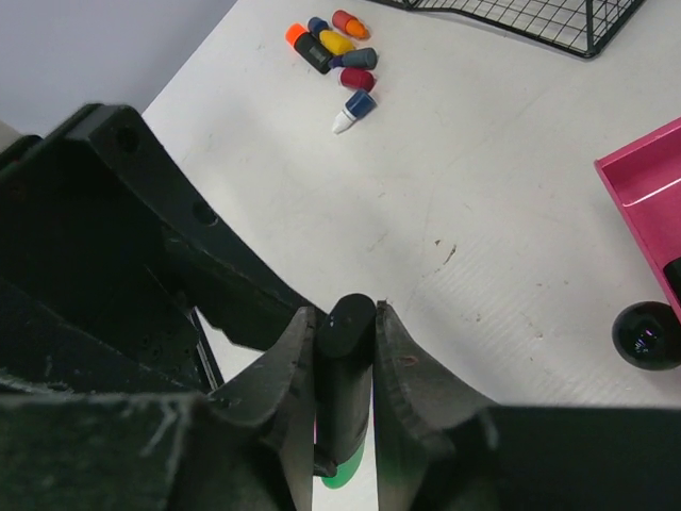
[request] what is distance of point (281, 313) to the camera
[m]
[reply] I'd say 0.166 meters.
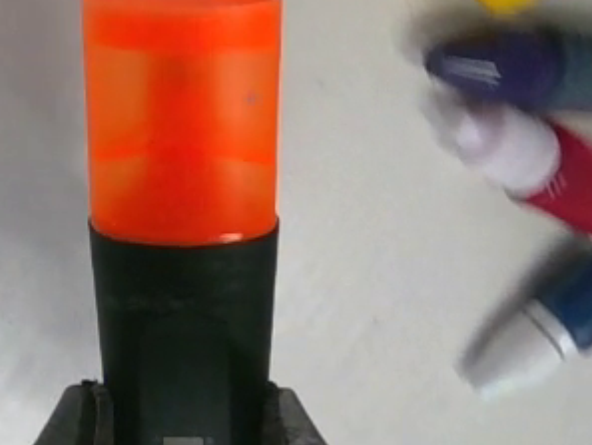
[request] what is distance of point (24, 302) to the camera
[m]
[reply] I'd say 0.176 meters.
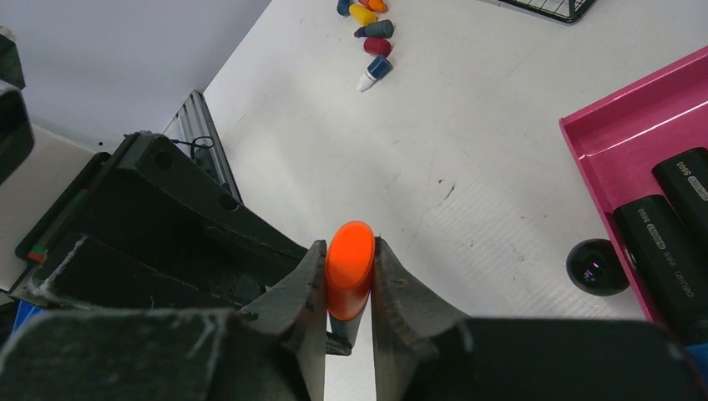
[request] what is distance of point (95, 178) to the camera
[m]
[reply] I'd say 0.142 meters.
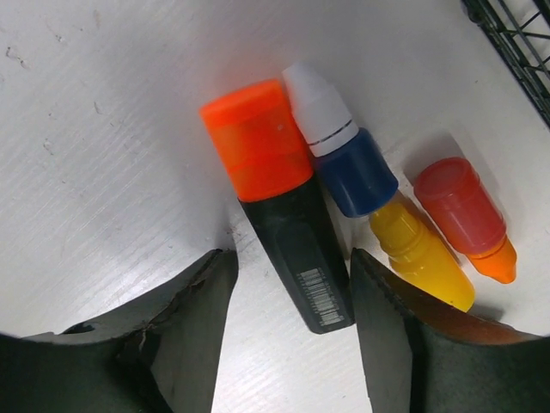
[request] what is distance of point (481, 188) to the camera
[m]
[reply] I'd say 0.123 meters.
